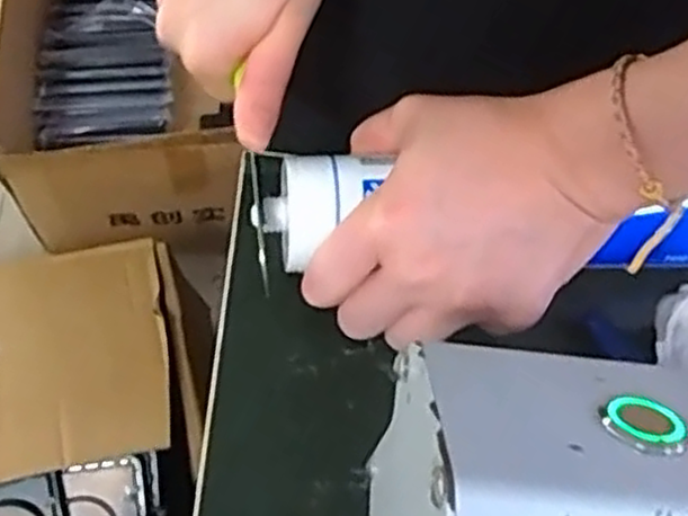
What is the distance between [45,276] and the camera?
844 millimetres

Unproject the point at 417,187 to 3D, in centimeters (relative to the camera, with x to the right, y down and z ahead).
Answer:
(2.6, -2.6, 30.8)

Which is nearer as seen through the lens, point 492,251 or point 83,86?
point 492,251

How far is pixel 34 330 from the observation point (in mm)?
808

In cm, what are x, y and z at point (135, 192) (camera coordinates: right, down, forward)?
(-25.4, -8.0, 99.7)

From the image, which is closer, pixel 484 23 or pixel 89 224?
pixel 484 23

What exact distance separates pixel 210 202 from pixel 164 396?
313 millimetres

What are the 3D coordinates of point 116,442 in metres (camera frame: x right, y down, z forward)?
(-0.208, 0.168, 0.763)

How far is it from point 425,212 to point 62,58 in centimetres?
106.1

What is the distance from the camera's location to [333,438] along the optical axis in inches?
13.50

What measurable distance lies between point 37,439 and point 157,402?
113 millimetres

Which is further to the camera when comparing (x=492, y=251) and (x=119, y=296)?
(x=119, y=296)

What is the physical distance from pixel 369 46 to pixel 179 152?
616 millimetres

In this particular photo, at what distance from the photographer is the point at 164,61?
1.252 m

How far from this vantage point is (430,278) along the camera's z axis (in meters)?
0.312

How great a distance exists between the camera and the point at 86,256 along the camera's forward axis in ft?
2.851

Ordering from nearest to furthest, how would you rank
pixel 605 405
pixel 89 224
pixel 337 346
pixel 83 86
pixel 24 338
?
pixel 605 405
pixel 337 346
pixel 24 338
pixel 89 224
pixel 83 86

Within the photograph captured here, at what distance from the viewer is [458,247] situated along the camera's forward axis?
1.008ft

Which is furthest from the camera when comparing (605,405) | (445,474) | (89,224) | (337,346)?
(89,224)

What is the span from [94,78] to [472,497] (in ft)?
3.801

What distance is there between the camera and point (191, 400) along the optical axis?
813mm

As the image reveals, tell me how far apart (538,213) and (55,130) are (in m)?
1.012

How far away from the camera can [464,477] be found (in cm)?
18.5
